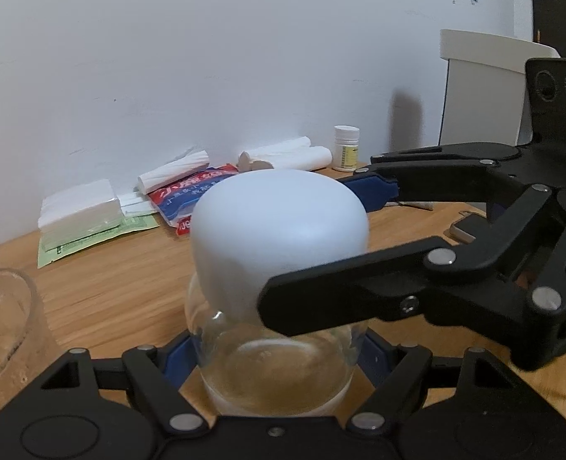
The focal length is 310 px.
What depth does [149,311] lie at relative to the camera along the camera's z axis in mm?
212

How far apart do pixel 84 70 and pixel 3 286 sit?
31.1 cm

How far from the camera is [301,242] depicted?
0.093 m

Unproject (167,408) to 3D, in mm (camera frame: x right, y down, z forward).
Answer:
(-27, 41, 62)

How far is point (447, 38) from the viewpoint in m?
0.429

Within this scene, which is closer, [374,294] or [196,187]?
[374,294]

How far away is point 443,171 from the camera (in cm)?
13.5

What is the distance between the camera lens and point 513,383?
63mm

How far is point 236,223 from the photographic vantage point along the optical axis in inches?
3.84

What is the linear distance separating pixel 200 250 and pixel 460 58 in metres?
0.549

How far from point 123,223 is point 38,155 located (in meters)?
0.149

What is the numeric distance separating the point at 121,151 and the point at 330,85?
1.200ft

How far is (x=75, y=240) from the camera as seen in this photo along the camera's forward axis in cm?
29.4

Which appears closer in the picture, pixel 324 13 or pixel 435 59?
pixel 324 13

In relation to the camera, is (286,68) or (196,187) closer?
(196,187)

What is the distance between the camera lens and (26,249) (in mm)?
284

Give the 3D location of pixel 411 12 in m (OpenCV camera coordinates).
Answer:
(0.292, -0.505, 0.562)
